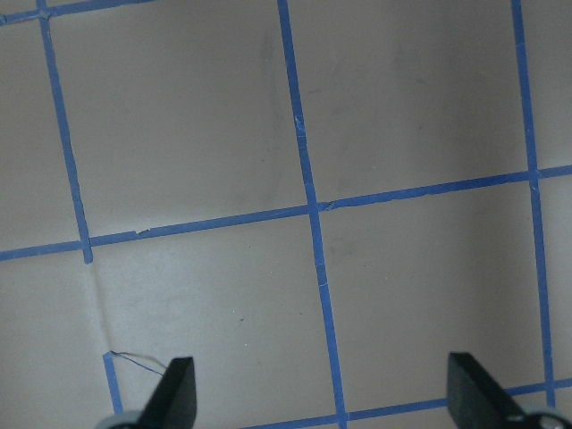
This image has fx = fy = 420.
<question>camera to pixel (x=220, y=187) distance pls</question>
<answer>Around 442 mm.</answer>
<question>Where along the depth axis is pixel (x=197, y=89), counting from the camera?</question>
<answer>Its depth is about 431 mm.</answer>
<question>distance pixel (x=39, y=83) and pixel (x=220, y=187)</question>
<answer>Somewhere around 213 mm.</answer>
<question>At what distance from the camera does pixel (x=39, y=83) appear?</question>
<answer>It's 428 mm away.</answer>
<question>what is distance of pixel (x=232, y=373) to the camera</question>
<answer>Depth: 464 mm.</answer>
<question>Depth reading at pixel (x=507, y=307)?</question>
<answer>I'd estimate 461 mm.</answer>
